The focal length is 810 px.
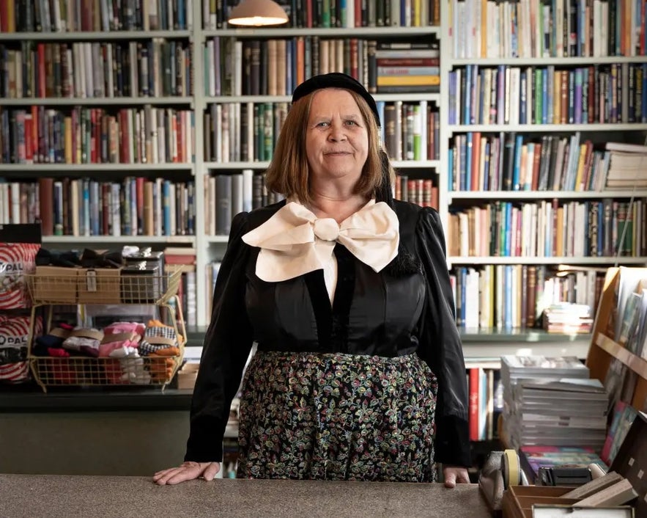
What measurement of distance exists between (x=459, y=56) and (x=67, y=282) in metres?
2.11

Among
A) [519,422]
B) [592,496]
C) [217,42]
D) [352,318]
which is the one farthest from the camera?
[217,42]

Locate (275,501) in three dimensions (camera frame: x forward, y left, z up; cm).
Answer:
(136, 8, -41)

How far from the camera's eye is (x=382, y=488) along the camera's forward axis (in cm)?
143

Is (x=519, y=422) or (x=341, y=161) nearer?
(x=341, y=161)

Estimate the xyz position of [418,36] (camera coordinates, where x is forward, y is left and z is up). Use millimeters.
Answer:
(3799, -448, 1045)

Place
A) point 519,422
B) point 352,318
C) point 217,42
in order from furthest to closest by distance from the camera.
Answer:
point 217,42 > point 519,422 > point 352,318

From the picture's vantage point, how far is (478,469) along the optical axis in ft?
12.2

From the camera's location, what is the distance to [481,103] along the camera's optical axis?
3.68 meters

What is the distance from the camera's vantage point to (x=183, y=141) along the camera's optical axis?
372 centimetres

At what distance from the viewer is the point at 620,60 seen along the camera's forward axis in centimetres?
360

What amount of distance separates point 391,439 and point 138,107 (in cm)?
271

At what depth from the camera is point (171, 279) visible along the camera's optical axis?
8.23ft

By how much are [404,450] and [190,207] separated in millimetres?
2366

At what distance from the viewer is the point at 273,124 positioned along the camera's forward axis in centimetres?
372

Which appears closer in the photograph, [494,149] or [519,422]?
[519,422]

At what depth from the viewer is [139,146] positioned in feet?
12.3

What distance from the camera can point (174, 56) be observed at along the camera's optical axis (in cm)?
368

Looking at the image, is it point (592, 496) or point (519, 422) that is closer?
point (592, 496)

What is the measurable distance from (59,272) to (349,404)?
1174 mm

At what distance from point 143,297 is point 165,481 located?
39.0 inches

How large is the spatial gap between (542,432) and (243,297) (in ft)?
4.48

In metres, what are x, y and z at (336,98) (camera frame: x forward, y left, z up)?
(1.73, -0.03, 0.34)
